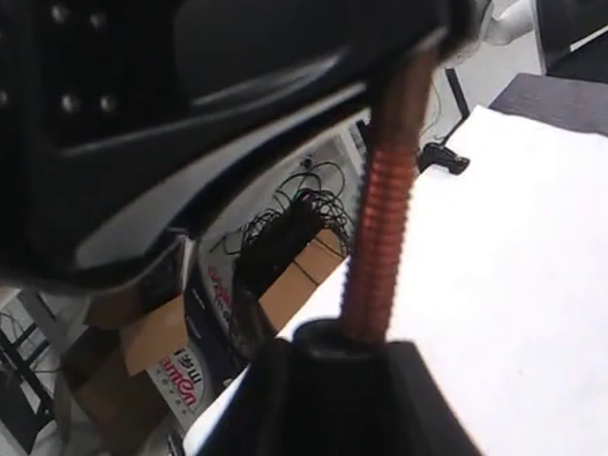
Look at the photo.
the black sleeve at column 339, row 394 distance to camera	0.101 m
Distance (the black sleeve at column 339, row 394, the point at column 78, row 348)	1.033 m
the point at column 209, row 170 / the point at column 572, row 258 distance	0.433 m
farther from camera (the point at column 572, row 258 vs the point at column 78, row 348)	the point at column 78, row 348
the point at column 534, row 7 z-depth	1.173 m
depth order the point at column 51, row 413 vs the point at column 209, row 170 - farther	the point at column 51, row 413
